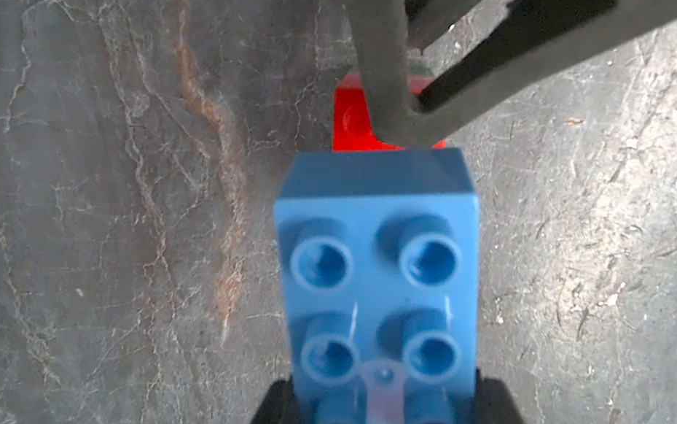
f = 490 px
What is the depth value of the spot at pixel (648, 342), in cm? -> Its depth is about 21.2 cm.
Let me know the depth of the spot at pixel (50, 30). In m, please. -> The depth is 0.193 m.
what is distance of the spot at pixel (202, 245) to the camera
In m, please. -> It's roughly 0.218 m from the lens.
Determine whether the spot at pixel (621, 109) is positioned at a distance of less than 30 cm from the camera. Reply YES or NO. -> YES
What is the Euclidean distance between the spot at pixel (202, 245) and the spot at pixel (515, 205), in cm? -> Around 13.3 cm.
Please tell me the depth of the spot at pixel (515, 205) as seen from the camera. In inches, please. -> The camera is 7.8 in from the spot at pixel (515, 205).
